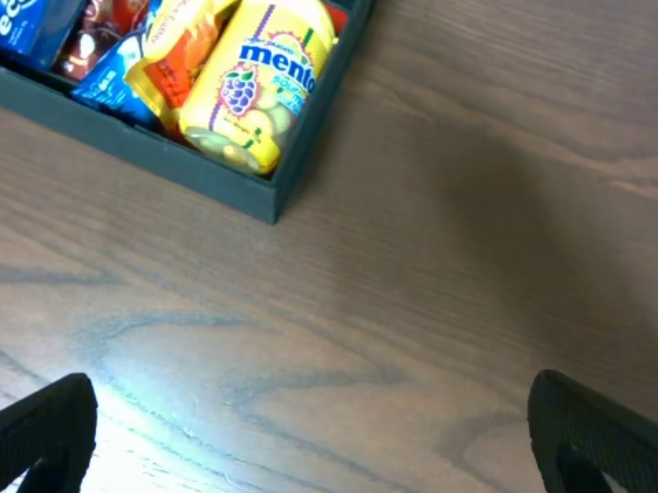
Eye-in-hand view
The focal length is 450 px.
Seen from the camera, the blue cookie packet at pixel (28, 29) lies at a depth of twenty-three centimetres.
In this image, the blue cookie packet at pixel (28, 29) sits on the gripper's left.
